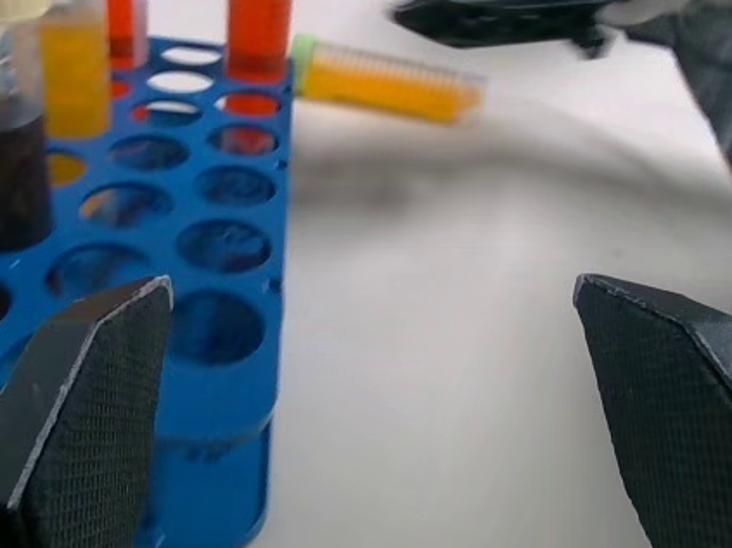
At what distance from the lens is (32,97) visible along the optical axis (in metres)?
0.164

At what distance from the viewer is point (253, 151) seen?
0.269m

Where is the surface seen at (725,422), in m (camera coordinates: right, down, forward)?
(0.035, 0.015, 0.070)

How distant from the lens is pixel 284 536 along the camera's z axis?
0.577 ft

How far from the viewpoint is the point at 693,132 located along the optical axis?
18.26 inches

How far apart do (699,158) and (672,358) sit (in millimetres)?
395

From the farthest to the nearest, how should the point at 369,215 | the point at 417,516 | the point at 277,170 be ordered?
the point at 369,215 → the point at 277,170 → the point at 417,516

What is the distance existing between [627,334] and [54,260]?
14.7 centimetres

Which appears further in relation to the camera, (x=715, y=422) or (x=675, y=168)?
(x=675, y=168)

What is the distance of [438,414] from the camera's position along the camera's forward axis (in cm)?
21.9

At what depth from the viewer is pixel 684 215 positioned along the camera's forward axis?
36.1 centimetres

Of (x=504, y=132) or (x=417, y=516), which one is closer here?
(x=417, y=516)

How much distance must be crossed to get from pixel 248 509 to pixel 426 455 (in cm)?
5.6

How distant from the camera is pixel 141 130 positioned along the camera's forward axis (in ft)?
0.811

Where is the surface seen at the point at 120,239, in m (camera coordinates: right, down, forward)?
(-0.070, -0.010, 0.190)

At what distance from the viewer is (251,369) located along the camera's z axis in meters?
0.159

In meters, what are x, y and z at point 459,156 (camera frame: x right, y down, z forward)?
(0.050, -0.064, 0.373)

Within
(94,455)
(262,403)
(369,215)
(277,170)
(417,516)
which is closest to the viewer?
(94,455)

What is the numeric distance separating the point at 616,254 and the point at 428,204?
0.087 m

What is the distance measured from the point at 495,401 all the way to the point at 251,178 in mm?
111

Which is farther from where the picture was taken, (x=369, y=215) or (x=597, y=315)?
(x=369, y=215)

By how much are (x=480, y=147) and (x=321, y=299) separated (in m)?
0.175

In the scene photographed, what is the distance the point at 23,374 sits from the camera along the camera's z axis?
0.068 metres
